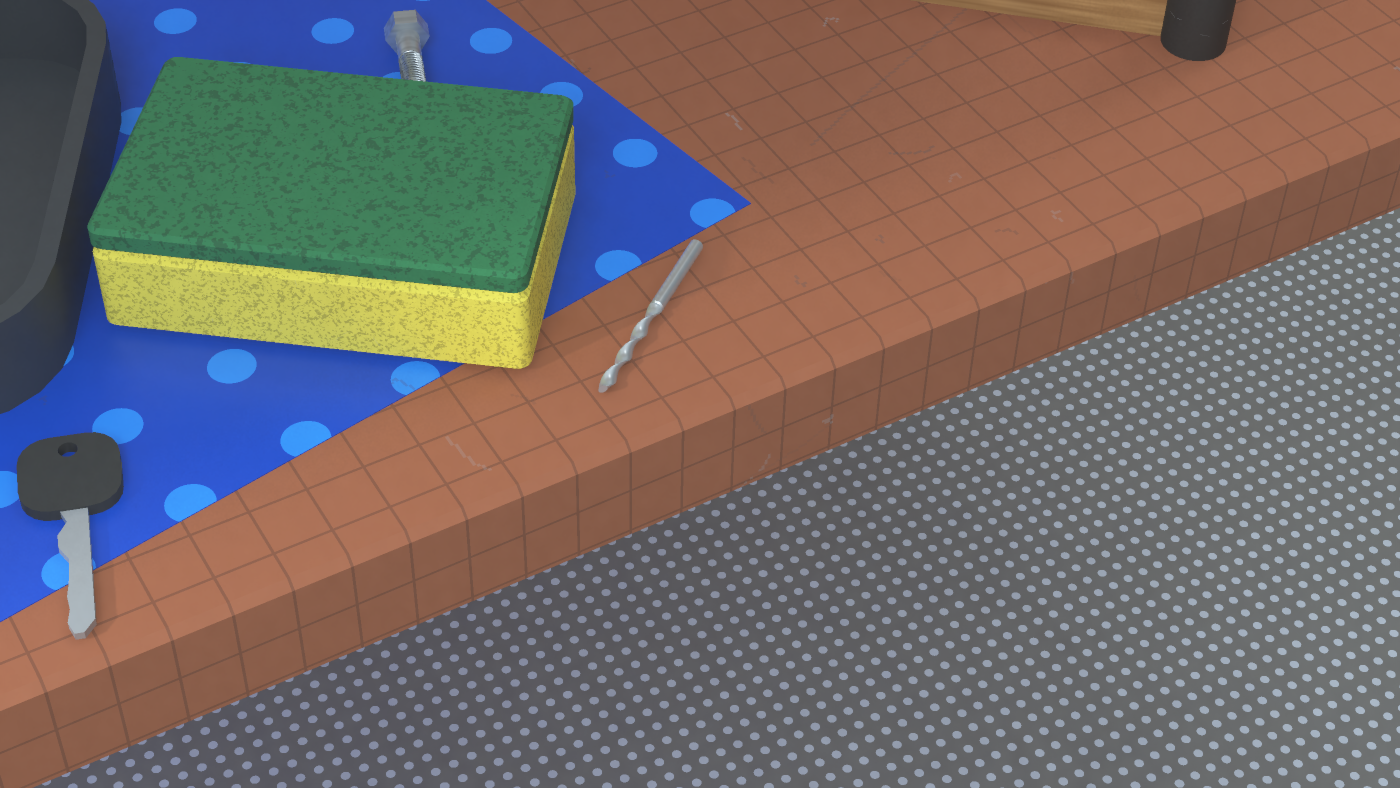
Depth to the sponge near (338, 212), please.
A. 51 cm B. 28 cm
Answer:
A
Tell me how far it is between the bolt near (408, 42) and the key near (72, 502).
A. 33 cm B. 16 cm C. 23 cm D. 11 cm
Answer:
B
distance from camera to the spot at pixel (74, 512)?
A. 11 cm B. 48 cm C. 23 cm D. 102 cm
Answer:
B
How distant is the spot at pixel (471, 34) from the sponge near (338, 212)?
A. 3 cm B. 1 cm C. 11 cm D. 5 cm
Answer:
C
